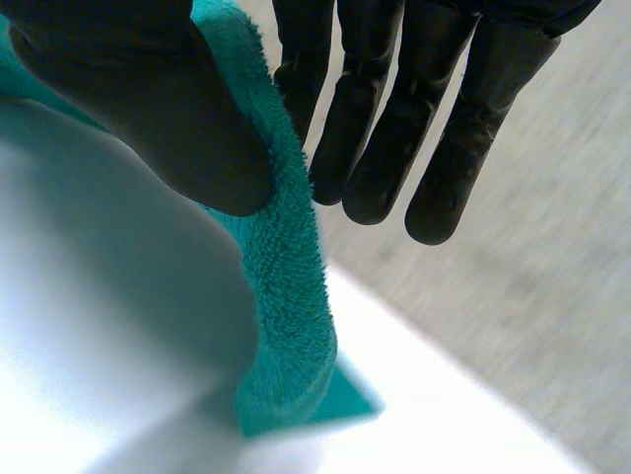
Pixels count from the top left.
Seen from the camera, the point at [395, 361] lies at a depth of 56.0 centimetres.
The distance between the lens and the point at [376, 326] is 62.2 centimetres.
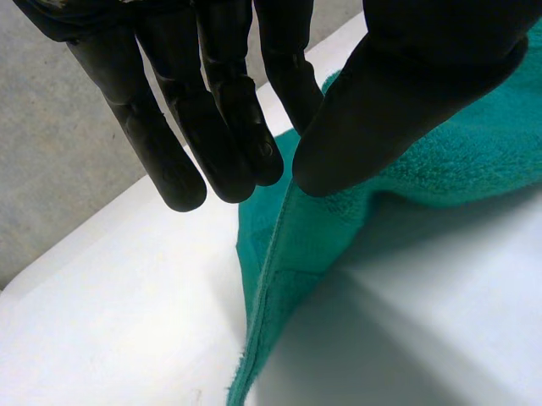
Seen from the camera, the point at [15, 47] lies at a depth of 55.4 centimetres.
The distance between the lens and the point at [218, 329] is 24.8 centimetres.
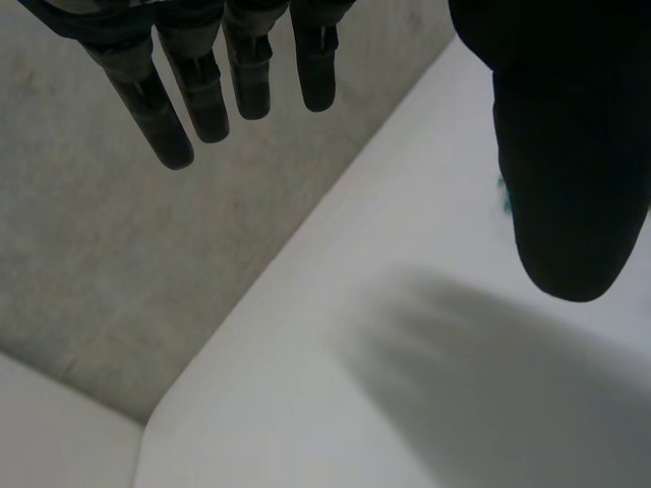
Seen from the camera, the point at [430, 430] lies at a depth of 19.7 centimetres.
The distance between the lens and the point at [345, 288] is 37.7 centimetres.
